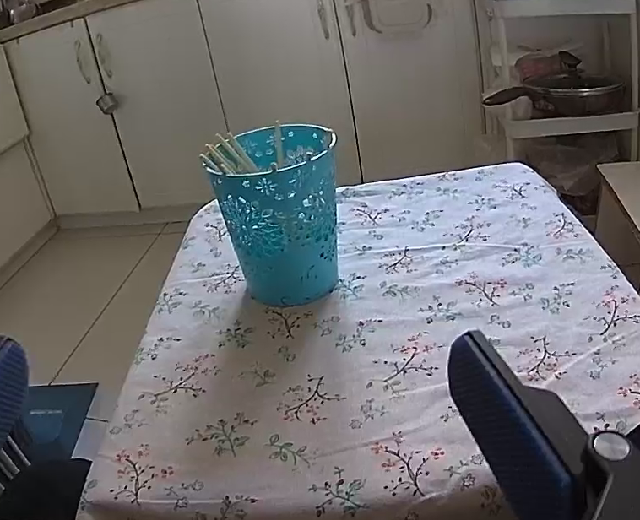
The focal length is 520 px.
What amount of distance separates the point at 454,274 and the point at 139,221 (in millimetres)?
1380

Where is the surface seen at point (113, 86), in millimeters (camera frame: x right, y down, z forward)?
(-618, -520, 1416)

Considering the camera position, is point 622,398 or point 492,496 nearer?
point 492,496

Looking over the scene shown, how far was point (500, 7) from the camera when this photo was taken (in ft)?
3.157

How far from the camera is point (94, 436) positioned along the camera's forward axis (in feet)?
3.070

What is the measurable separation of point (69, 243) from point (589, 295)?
1678 mm

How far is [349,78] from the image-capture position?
4.380ft

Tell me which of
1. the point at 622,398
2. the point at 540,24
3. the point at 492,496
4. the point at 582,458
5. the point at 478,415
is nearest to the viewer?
the point at 582,458

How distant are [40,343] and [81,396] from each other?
288 millimetres

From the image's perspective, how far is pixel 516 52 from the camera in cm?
112.2

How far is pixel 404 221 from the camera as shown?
2.130 ft

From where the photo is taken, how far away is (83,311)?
1.324 meters

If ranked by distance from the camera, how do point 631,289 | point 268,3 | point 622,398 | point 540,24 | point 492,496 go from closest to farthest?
1. point 492,496
2. point 622,398
3. point 631,289
4. point 540,24
5. point 268,3

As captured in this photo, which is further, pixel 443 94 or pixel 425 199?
pixel 443 94

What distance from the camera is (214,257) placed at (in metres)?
0.635

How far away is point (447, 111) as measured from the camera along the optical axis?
134.9cm

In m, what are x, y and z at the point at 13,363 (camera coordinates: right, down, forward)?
(-0.065, 0.025, 0.098)

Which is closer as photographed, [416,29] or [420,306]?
[420,306]

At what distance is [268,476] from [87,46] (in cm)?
142.8

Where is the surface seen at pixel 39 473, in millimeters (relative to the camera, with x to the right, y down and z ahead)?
(-261, 218, 421)

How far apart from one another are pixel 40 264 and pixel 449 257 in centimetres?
147.7

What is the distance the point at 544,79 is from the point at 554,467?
48.17 inches

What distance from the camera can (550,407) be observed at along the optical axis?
92mm
